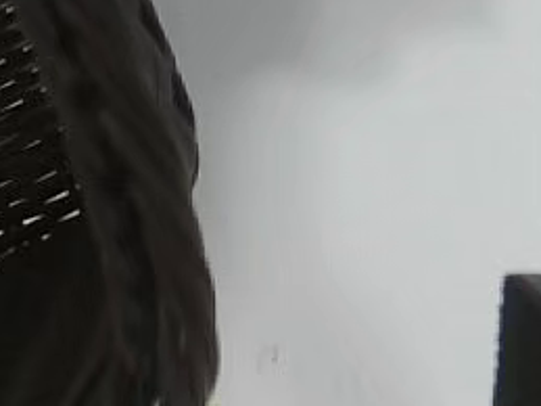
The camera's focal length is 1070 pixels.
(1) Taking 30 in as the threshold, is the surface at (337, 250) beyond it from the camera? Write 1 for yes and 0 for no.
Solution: 0
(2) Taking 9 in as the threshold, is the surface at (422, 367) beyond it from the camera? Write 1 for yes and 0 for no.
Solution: 1
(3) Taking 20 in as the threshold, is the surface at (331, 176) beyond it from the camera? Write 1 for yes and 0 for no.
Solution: 0
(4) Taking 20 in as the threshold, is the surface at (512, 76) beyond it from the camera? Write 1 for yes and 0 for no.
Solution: 0
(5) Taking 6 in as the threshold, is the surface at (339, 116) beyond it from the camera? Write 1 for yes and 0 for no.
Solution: 1
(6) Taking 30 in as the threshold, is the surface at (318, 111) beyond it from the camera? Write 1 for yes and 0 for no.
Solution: 0
